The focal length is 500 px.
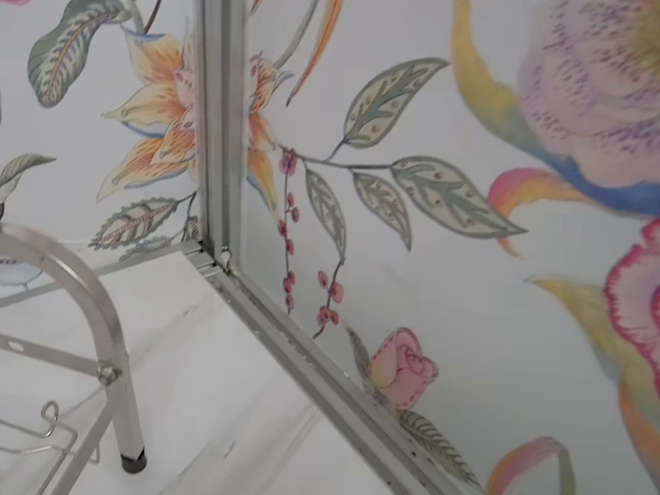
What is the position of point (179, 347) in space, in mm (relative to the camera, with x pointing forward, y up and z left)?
(385, -75, 120)

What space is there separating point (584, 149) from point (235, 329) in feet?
0.806

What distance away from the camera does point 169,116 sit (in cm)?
48.4

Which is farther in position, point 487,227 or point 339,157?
point 339,157

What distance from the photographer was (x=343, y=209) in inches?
16.20

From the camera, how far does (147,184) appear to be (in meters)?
0.502

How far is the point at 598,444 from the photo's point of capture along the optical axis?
0.301 meters

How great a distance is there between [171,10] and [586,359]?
1.275ft

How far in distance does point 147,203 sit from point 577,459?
40.2 centimetres

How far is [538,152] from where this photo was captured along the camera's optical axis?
29.4 cm

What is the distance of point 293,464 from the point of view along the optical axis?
31.4cm

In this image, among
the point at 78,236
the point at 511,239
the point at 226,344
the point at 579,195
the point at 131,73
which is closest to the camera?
the point at 579,195

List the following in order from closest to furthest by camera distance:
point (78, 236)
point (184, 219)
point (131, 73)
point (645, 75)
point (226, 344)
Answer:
1. point (645, 75)
2. point (226, 344)
3. point (131, 73)
4. point (78, 236)
5. point (184, 219)

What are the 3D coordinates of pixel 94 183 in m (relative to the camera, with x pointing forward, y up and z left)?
(0.466, 0.064, 0.232)

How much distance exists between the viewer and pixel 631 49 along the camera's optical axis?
260mm

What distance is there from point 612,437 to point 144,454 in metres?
0.244

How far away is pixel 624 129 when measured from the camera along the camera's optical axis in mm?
267

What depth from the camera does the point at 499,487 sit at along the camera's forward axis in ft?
1.166

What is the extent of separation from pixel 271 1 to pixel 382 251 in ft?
0.677

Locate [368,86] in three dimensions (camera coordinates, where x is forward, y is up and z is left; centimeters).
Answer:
(36.8, 9.8, -1.8)

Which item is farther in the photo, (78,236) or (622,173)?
(78,236)

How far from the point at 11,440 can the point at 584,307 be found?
0.337 meters

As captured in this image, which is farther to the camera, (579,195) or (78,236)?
(78,236)
